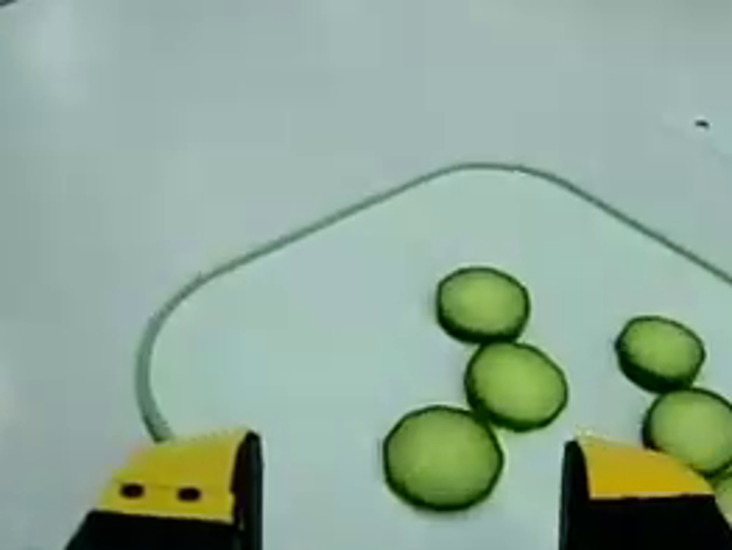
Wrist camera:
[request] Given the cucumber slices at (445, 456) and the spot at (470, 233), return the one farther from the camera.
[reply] spot at (470, 233)
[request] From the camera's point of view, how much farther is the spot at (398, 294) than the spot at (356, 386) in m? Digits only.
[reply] 0.029
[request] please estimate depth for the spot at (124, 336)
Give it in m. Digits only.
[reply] 0.202
